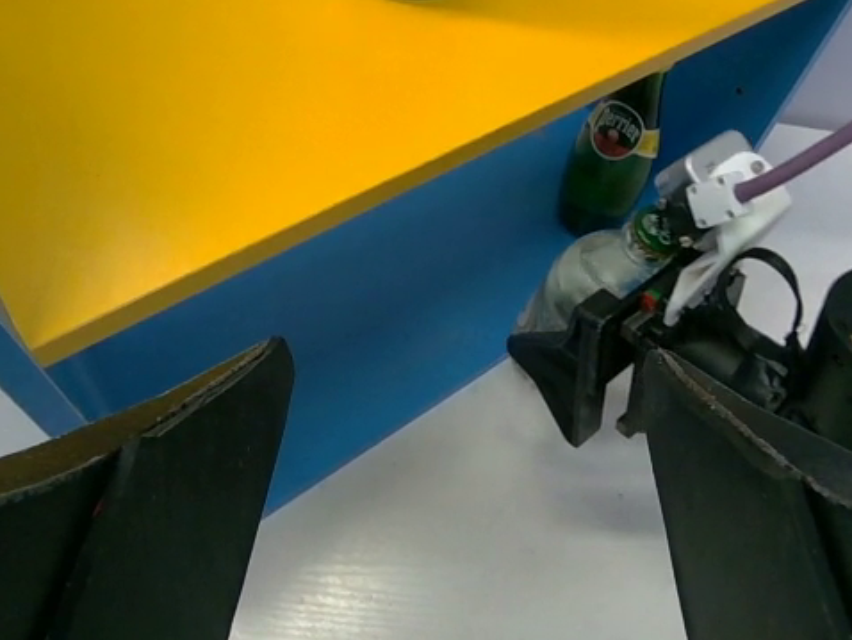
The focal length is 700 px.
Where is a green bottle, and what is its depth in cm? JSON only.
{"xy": [615, 148], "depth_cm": 52.1}
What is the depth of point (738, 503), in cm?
9.4
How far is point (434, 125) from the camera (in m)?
0.284
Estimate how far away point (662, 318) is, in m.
0.324
